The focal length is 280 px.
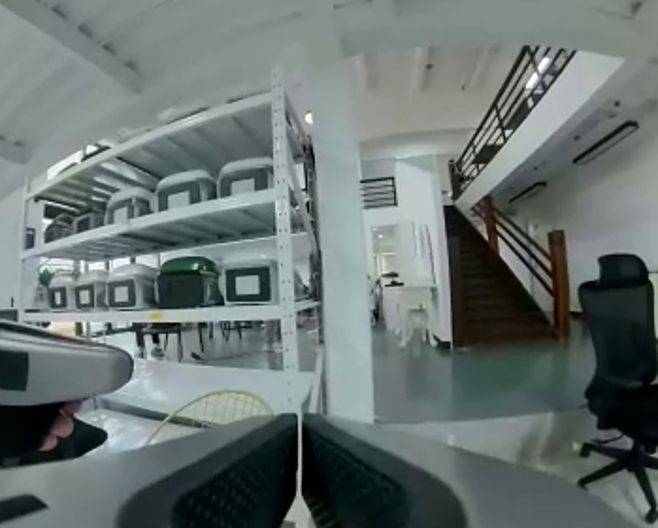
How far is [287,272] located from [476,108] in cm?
819.9

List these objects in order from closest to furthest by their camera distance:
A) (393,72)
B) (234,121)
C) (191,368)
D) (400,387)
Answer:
(234,121) < (191,368) < (400,387) < (393,72)

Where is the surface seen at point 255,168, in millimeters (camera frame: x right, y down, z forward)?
(-312, -414, 1171)

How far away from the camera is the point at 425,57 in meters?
5.593

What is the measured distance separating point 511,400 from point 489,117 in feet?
16.476

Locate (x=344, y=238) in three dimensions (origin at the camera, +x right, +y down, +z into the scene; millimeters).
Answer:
(76, -127, 1414)

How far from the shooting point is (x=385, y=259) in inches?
284.30

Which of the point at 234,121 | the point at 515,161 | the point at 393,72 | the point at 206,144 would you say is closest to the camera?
the point at 234,121

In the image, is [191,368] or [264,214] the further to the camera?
[191,368]

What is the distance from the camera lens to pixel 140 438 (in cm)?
141.1

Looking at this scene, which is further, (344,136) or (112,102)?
(112,102)

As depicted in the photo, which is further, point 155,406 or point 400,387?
point 400,387

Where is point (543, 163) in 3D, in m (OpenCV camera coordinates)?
(3.250, -1.538, 3.683)

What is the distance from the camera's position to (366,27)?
1499 millimetres

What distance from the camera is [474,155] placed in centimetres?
581.2

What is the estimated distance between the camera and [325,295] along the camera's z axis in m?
1.402

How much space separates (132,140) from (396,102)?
751.7 centimetres

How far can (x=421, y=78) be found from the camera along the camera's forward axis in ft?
20.711

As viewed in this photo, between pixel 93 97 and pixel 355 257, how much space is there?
259.0cm

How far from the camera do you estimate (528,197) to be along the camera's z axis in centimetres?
506.9

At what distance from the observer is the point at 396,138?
7.390 meters

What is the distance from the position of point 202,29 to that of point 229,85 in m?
0.442

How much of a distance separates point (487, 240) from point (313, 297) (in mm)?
4982
